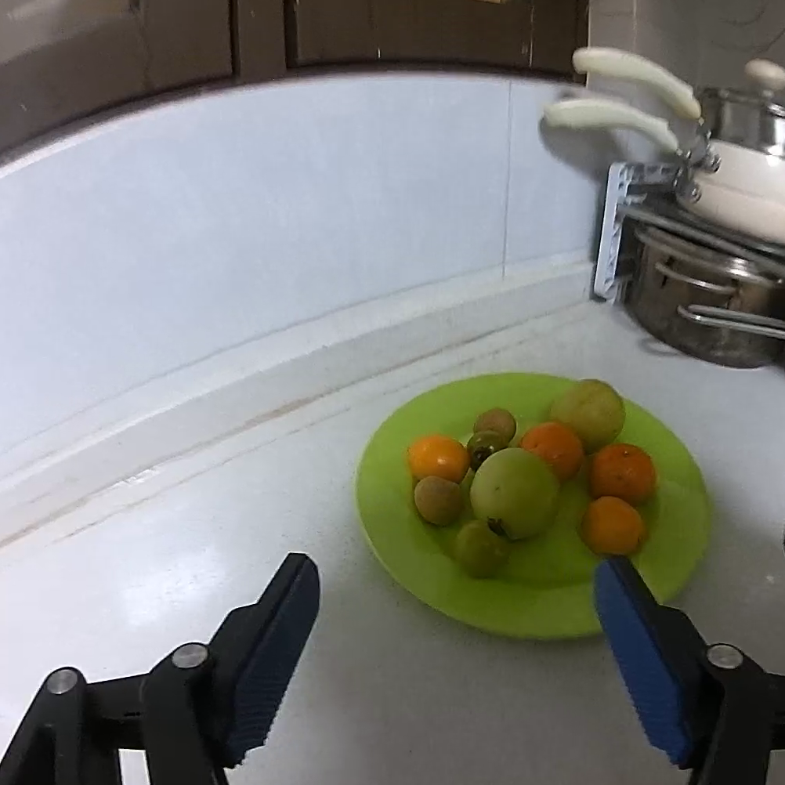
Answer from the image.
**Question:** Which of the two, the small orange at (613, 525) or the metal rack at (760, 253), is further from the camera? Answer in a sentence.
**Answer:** Of the two, the small orange at (613, 525) and the metal rack at (760, 253), the farther is the metal rack.

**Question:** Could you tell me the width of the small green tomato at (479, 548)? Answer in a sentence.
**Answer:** The real width of the small green tomato at (479, 548) is roughly 2.8 centimeters.

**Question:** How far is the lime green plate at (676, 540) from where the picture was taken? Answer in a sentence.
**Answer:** From the lens, the lime green plate at (676, 540) is about 25.6 centimeters away.

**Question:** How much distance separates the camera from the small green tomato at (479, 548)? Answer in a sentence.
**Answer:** In camera coordinates, the small green tomato at (479, 548) has a depth of 23.9 centimeters.

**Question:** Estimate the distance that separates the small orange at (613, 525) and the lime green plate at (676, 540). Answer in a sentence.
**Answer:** The direct distance between the small orange at (613, 525) and the lime green plate at (676, 540) works out to 4.6 centimeters.

